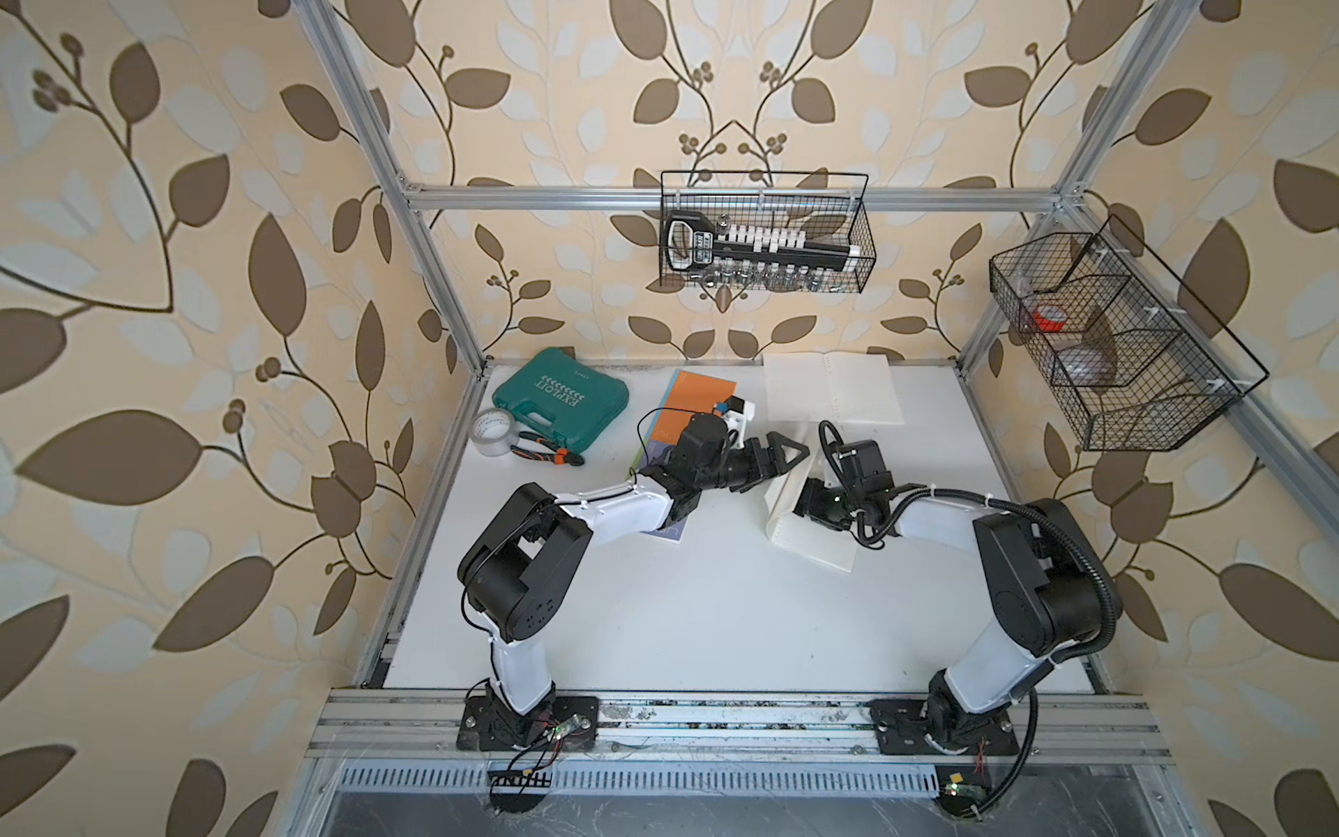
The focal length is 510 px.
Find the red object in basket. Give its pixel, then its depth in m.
(1047, 317), 0.825 m
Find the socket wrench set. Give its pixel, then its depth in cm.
(720, 254), 87.3 cm
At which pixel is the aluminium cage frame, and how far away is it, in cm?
(1281, 439), 57.4 cm
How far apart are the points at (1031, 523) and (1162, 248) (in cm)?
53.7
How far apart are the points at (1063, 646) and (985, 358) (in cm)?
86.0
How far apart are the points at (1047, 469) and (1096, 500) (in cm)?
12.6
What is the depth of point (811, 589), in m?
0.895
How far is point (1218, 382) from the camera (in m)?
0.632
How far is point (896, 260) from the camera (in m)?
1.051
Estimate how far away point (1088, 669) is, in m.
0.815
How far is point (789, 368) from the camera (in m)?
1.222
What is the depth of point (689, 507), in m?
0.693
